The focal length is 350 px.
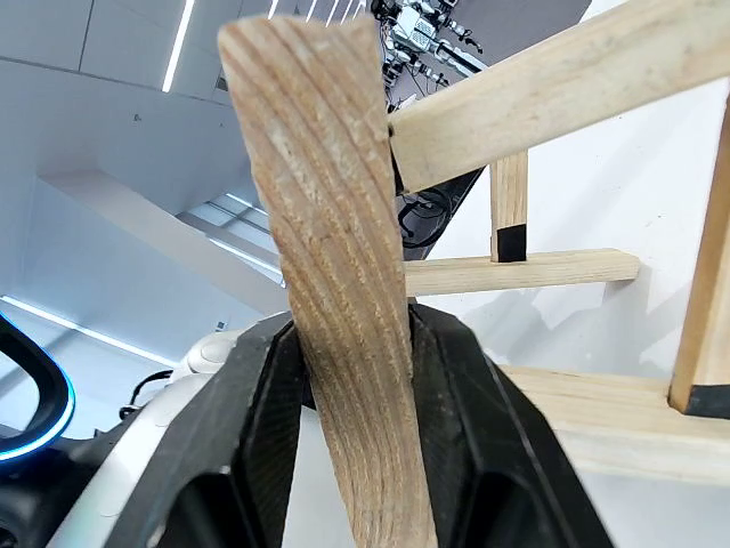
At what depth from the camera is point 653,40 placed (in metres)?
0.07

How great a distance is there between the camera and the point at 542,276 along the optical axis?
0.24m

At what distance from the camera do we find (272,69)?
0.07m

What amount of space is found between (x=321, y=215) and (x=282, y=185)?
11 millimetres

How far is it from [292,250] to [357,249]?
15mm

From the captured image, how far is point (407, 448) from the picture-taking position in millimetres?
93

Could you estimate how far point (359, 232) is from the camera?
0.08 meters

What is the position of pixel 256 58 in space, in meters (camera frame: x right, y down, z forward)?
(-0.021, -0.049, 0.072)

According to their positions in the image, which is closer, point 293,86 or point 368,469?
point 293,86

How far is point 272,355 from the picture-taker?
0.07m

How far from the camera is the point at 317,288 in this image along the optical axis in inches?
3.16

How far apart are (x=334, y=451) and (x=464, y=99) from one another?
0.10 metres

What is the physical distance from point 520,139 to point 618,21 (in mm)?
29

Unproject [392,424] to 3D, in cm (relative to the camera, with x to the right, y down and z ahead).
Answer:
(0.9, 3.3, 9.1)

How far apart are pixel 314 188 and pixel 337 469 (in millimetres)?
78

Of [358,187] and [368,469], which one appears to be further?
[368,469]

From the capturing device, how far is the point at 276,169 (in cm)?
7.6

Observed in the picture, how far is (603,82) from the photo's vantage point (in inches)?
3.10

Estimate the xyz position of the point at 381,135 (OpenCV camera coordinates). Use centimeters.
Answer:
(0.5, -3.5, 7.5)

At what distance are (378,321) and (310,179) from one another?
0.04 m

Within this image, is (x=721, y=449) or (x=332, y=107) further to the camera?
(x=721, y=449)
